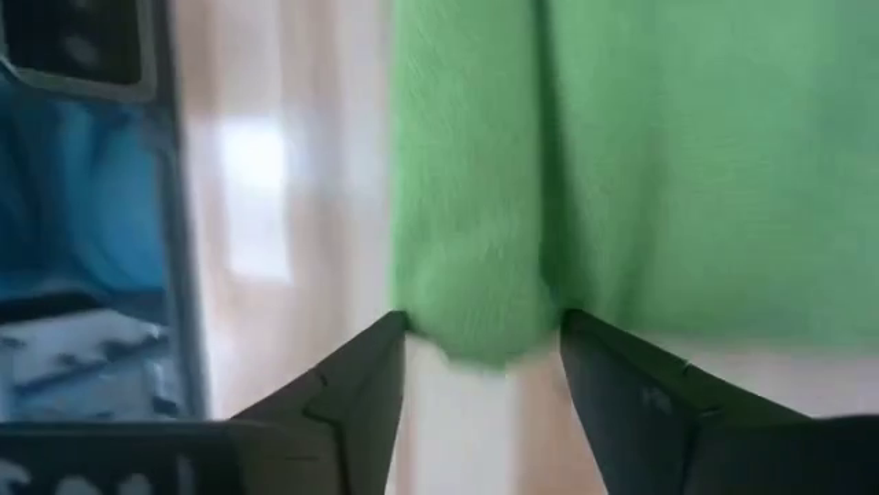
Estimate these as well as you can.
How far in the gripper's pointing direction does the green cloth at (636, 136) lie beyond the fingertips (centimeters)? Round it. ~1 centimeter.
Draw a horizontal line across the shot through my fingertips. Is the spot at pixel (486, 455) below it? Yes.
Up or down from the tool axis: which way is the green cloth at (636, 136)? The gripper should go up.
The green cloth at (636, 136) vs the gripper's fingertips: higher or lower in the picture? In the picture, the green cloth at (636, 136) appears higher than the gripper's fingertips.
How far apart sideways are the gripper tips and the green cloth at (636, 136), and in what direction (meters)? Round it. Right 0.03 meters.
